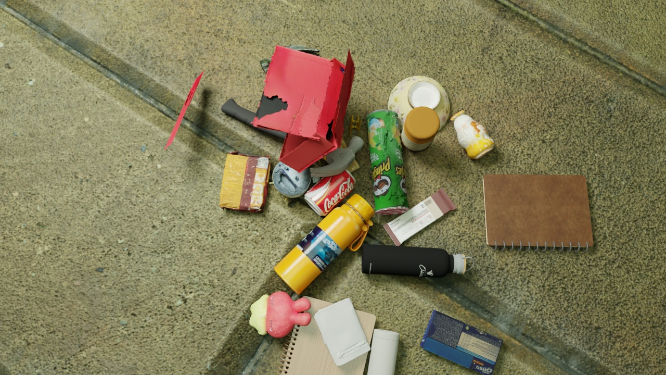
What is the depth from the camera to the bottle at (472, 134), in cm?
105.1
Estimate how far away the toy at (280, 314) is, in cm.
96.5
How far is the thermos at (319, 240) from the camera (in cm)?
99.7
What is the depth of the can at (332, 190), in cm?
102.0
